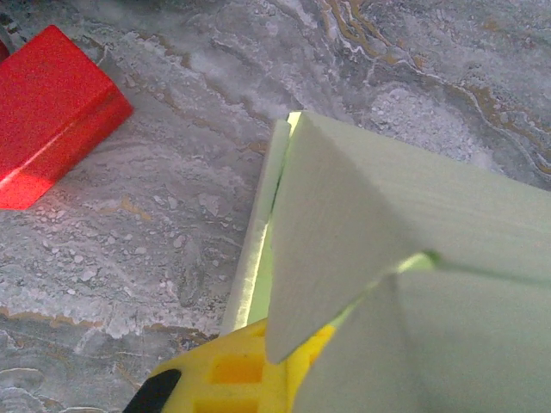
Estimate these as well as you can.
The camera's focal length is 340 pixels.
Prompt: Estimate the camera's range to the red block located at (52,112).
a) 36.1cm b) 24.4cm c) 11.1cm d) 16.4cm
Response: c)

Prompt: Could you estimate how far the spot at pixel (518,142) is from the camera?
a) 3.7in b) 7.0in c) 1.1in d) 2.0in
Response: b)

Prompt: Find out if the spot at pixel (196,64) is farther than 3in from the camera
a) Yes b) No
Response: a)

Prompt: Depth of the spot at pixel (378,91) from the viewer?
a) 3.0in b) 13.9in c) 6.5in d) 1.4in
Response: c)

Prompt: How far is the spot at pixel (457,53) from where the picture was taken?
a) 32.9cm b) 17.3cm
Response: b)

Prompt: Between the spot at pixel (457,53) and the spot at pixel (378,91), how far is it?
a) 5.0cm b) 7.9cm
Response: a)

